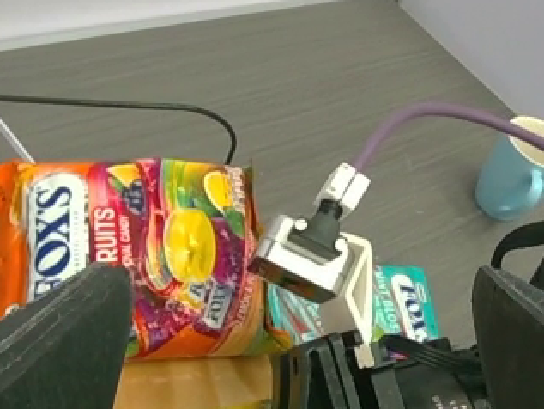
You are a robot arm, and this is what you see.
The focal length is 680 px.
point <409, 402> observed depth (centimeters) = 27.2
distance from point <359, 131> to point <170, 62> (centimeters) = 24.1
point <170, 62> vs point <529, 370> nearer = point <529, 370>
camera depth of point <335, 354> (centimeters) = 26.5
estimated depth of point <246, 318> (centimeters) = 36.8
straight-line distance point <335, 354> to point <246, 318> (centimeters) = 11.0
